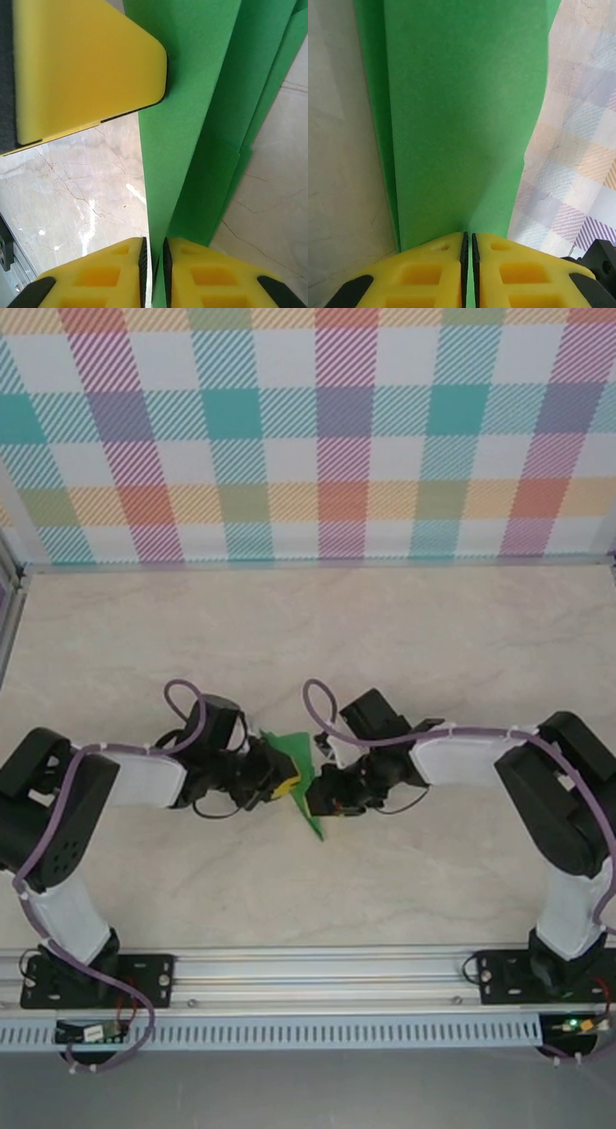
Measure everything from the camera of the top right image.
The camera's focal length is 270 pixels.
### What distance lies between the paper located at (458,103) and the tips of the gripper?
The gap between the jaw tips and the paper located at (458,103) is about 5.0 cm.

